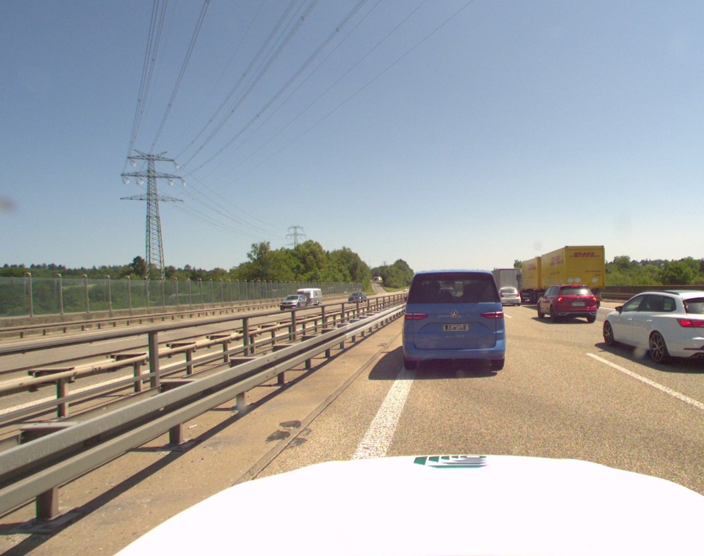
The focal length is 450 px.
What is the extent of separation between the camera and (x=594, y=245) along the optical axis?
84.5ft

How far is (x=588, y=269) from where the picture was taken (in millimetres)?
25870

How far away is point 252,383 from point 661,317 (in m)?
7.42

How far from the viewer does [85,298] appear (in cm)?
3442

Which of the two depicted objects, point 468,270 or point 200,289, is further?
point 200,289

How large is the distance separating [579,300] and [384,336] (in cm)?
896

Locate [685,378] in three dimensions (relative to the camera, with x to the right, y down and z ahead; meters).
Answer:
(5.36, 1.61, 6.20)

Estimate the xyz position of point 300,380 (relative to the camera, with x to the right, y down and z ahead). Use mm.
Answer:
(-736, 1612, 7369)

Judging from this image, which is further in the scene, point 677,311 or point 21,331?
point 21,331

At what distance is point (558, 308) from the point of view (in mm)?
17030

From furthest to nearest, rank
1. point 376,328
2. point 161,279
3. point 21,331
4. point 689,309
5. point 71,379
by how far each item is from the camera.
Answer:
point 161,279
point 21,331
point 376,328
point 689,309
point 71,379

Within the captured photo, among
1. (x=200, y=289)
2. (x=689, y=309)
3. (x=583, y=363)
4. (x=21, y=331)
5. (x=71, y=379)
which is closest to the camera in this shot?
(x=71, y=379)

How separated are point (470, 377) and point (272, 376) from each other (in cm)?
333

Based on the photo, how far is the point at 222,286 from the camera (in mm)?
51861

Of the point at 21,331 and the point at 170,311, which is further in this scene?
the point at 170,311

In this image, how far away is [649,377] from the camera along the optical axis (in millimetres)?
6447

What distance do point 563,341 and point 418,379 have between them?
595cm

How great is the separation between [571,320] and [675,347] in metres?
11.6

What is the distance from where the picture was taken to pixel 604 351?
366 inches

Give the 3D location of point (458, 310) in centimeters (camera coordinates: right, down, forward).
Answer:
(183, 54, 731)

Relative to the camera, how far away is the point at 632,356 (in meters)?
8.41

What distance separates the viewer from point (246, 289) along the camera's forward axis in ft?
189

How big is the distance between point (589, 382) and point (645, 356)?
10.4 ft
